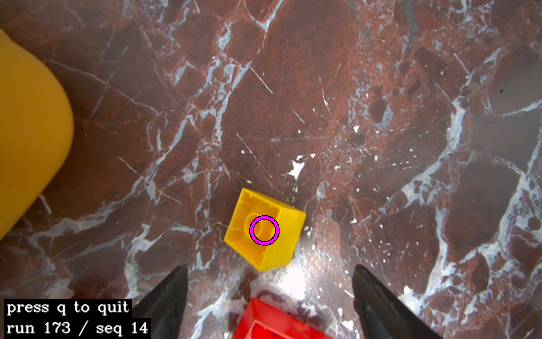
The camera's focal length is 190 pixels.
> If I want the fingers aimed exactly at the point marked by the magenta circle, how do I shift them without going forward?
Adjust 0.002 m left and 0.015 m up.
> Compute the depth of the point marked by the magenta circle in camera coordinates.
Looks like 0.102 m.
